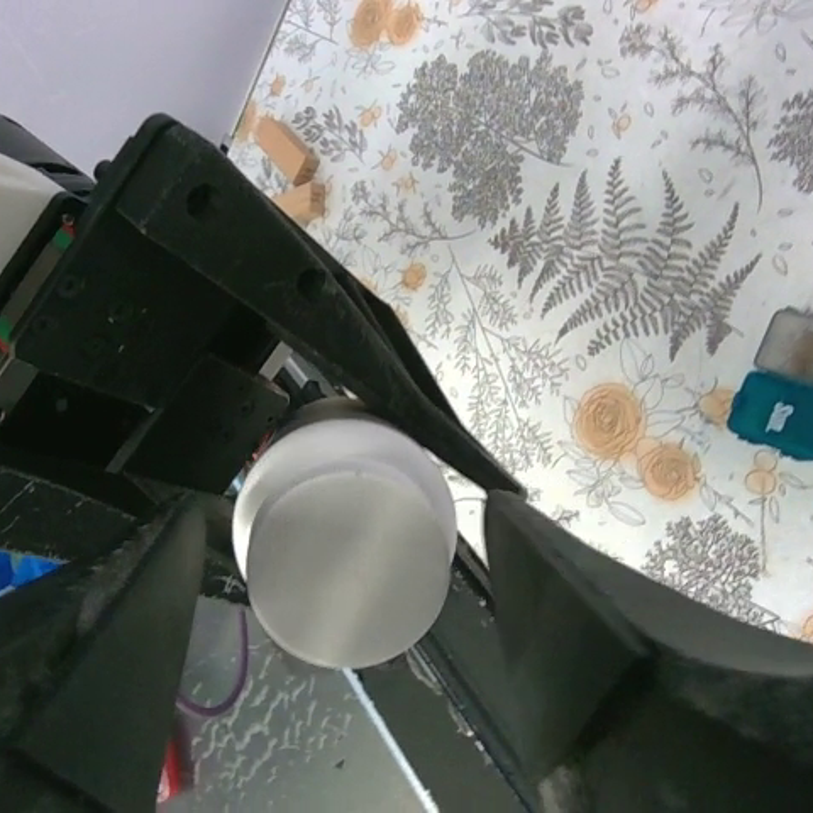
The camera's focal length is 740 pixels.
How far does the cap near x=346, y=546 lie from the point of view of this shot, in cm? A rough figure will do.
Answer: The cap near x=346, y=546 sits about 14 centimeters away.
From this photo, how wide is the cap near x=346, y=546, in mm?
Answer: 47 millimeters wide.
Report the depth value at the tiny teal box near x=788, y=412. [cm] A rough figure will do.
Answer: The tiny teal box near x=788, y=412 sits about 30 centimeters away.
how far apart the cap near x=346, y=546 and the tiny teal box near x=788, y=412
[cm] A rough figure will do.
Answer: Roughly 24 centimeters in a straight line.
